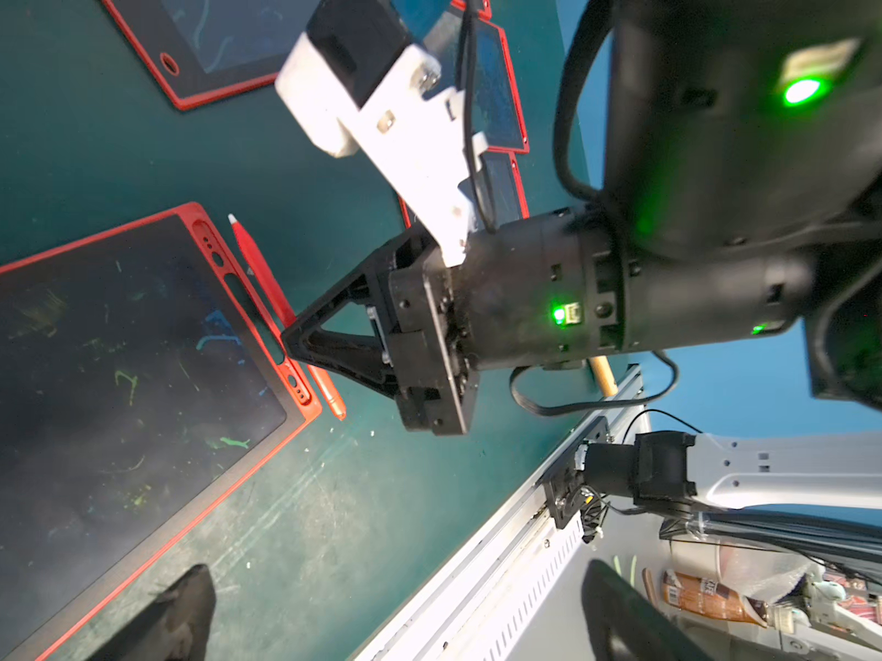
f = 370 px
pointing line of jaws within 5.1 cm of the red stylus No.
